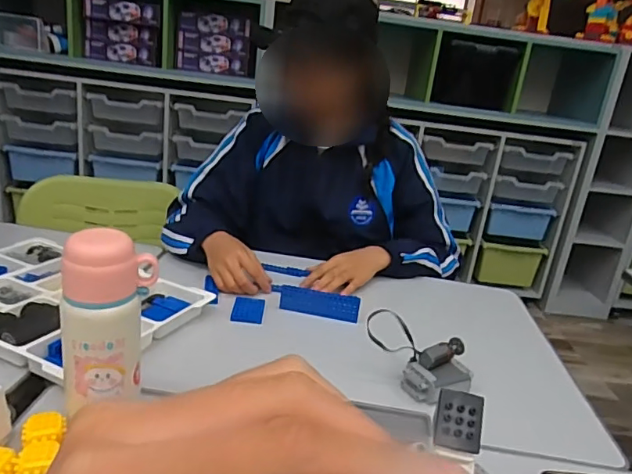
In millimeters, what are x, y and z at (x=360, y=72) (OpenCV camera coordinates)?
(85, -318, 1000)

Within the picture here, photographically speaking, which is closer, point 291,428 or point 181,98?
point 291,428

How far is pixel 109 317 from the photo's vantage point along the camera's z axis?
1.588 ft

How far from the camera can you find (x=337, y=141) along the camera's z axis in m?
1.074

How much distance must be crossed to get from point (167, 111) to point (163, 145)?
0.140 m

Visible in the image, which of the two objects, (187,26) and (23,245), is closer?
(23,245)

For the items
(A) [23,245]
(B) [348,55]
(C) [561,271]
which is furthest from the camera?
(C) [561,271]

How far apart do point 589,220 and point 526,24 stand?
0.892 metres

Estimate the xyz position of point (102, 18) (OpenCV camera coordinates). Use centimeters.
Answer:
(-83.8, -85.6, 202.7)

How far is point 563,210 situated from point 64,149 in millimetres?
2175

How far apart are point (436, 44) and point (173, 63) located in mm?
1059

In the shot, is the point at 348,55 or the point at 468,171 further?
the point at 468,171

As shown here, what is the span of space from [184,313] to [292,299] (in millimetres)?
176

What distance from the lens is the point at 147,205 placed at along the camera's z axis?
1.249 m

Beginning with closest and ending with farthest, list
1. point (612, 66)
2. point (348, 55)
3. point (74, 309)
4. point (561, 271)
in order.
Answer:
1. point (74, 309)
2. point (348, 55)
3. point (612, 66)
4. point (561, 271)

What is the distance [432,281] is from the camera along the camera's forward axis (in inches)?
39.86

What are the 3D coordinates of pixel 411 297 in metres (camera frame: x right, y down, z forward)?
(0.177, 0.112, 0.957)

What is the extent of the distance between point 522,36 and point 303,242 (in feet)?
4.785

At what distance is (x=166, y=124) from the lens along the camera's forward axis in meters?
2.148

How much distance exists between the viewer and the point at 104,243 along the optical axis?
47.1 centimetres

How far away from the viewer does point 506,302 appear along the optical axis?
0.933 m

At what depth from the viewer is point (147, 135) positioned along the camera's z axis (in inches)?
85.60

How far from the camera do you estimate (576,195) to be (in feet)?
7.407
